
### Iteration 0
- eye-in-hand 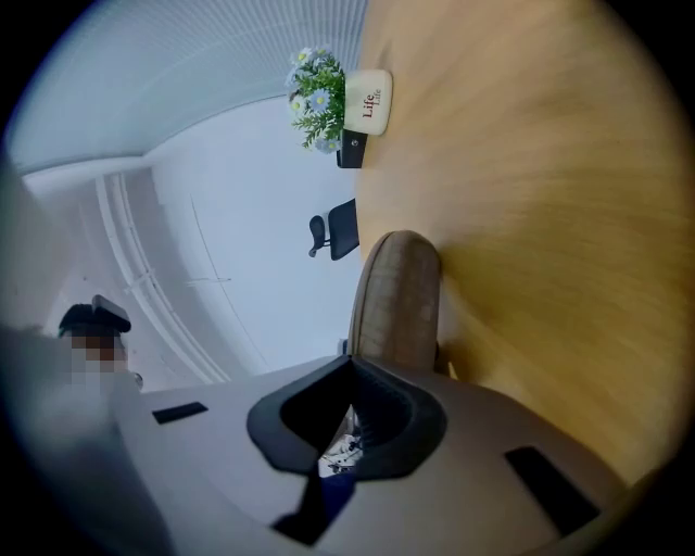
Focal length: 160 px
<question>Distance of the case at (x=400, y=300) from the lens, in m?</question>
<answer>roughly 0.12 m</answer>

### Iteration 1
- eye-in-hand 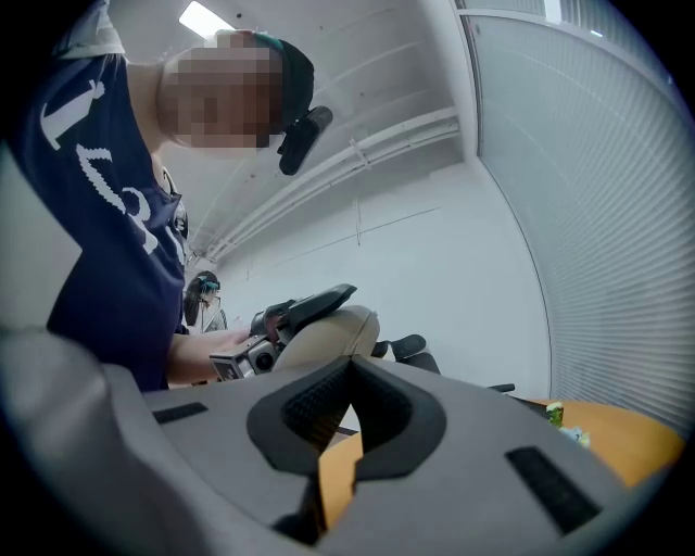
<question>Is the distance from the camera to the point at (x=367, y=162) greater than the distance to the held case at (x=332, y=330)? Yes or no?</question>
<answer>yes</answer>
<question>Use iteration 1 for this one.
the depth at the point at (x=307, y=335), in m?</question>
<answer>roughly 0.15 m</answer>
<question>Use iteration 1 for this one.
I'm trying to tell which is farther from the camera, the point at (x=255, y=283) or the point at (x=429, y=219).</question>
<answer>the point at (x=255, y=283)</answer>
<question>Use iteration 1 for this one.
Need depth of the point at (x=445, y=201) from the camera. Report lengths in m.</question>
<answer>roughly 1.40 m</answer>
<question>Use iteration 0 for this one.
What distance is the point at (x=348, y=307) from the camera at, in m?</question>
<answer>roughly 1.85 m</answer>
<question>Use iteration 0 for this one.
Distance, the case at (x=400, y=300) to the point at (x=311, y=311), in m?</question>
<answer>roughly 1.82 m</answer>
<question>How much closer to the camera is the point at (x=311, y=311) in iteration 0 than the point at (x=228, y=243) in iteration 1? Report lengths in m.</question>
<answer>1.05 m</answer>
